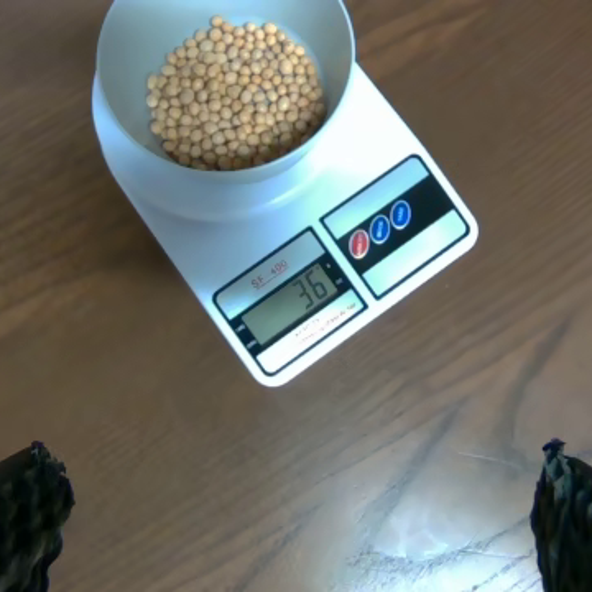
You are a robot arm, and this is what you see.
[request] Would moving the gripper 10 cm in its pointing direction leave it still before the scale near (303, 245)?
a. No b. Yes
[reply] b
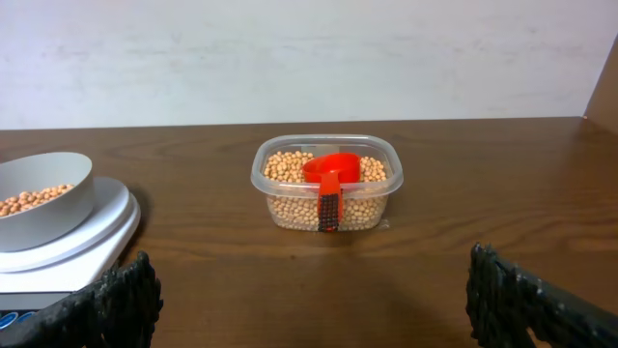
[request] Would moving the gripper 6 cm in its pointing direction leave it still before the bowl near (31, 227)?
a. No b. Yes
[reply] b
